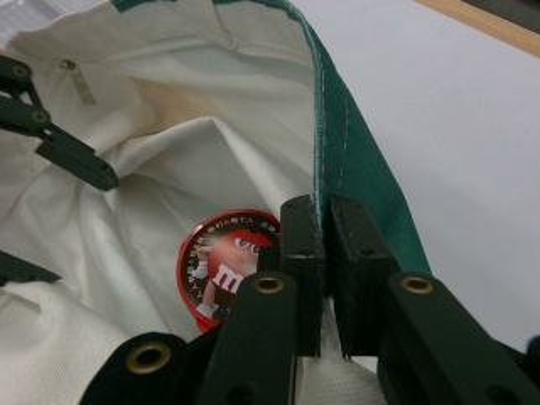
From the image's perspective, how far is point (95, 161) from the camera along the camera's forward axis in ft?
0.645

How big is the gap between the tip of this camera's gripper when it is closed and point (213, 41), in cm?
13.1

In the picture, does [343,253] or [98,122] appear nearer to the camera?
[343,253]

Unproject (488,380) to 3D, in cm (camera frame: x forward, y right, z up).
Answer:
(4.7, 2.9, -2.4)

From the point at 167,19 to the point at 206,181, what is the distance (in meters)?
0.101

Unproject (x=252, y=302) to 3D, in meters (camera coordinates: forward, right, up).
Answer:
(0.066, -0.003, -0.018)

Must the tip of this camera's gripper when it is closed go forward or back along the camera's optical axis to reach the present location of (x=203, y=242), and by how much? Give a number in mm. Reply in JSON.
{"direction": "forward", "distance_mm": 77}

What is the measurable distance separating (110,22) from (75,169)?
8.3cm

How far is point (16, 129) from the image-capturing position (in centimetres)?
17.5

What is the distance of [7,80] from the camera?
17.7 centimetres

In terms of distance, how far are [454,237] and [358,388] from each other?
22.7 cm

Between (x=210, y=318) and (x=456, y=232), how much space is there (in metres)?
0.198

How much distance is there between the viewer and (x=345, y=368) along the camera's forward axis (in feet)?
0.259

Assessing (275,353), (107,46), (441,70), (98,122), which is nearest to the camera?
(275,353)

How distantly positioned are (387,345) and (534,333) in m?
0.225

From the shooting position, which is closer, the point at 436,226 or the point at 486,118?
the point at 436,226

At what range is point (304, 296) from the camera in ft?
0.259

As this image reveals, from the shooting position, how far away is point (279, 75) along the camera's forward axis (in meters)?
0.189

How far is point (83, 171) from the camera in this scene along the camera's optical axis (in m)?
0.196

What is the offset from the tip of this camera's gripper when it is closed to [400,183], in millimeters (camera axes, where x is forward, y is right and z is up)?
(183, 93, 22)

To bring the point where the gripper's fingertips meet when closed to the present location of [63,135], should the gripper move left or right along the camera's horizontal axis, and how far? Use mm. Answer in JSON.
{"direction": "left", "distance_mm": 117}

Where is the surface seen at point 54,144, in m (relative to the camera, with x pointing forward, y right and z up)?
(0.183, -0.105, 0.028)

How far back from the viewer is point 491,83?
35.3cm

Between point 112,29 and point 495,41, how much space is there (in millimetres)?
389

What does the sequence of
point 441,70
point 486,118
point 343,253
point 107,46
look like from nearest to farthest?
1. point 343,253
2. point 107,46
3. point 486,118
4. point 441,70

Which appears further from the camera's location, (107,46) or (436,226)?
(436,226)

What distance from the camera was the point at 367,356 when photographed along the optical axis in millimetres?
82
